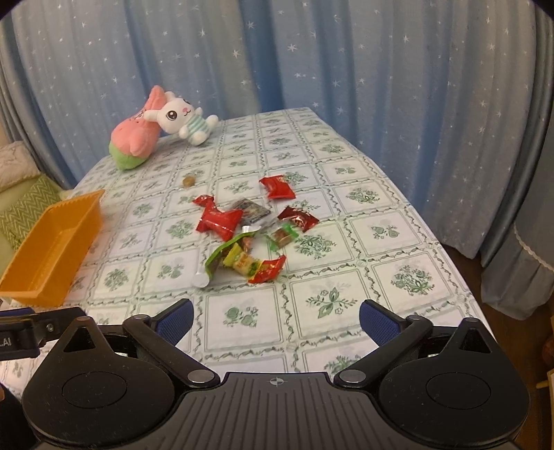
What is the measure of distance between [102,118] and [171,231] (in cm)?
96.3

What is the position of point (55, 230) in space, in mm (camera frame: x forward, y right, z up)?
(460, -536, 24)

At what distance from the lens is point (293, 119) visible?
71.1 cm

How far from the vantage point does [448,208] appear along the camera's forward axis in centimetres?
108.2

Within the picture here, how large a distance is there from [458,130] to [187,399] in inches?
47.62

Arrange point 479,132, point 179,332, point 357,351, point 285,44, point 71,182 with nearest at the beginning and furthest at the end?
point 179,332 < point 357,351 < point 285,44 < point 479,132 < point 71,182

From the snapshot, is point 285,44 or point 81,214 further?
point 285,44

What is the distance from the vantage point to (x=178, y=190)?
1.649 ft

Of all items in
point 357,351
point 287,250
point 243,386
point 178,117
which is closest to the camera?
point 243,386

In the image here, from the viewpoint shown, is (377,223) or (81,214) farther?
(81,214)

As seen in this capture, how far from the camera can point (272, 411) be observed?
46 mm

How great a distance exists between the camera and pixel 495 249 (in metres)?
0.95

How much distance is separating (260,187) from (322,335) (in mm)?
300

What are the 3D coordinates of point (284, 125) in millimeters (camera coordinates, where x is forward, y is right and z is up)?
(681, 23, 321)

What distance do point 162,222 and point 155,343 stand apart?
40.5 centimetres

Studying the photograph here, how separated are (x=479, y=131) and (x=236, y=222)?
107.2 centimetres

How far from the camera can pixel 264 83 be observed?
31.40 inches

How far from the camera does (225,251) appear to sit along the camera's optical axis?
12.52 inches

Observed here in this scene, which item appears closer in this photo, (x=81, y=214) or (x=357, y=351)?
(x=357, y=351)

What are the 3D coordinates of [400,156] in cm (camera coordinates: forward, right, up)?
(88.9, 48.2, 32.1)

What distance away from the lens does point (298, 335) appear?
256 millimetres

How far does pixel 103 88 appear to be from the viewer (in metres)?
0.79

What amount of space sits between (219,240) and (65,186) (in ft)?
4.89
